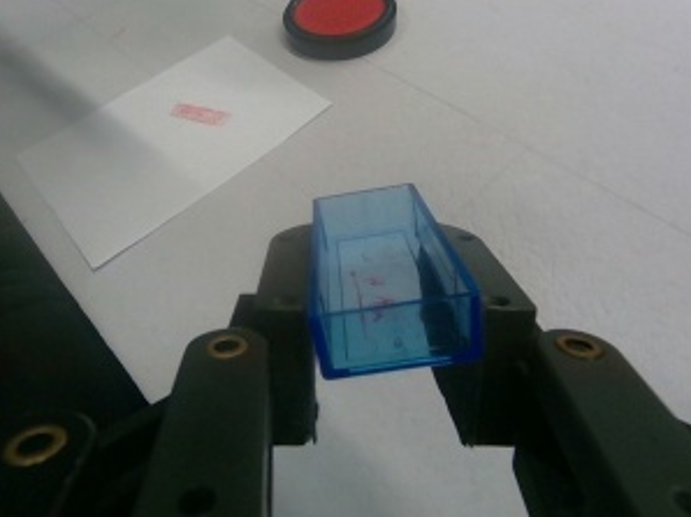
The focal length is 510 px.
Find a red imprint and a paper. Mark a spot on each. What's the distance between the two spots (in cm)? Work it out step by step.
Red imprint: at (205, 117), depth ≈ 28.0 cm
Paper: at (124, 170), depth ≈ 26.4 cm
Difference across the image ≈ 5.0 cm
Depth difference = 28.0 - 26.4 = 1.6 cm
Straight-line distance = √(difference across the image² + depth difference²) = √(5.0² + 1.6²) = 5.2 cm
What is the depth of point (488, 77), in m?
0.273
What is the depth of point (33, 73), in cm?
32.4
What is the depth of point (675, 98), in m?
0.249
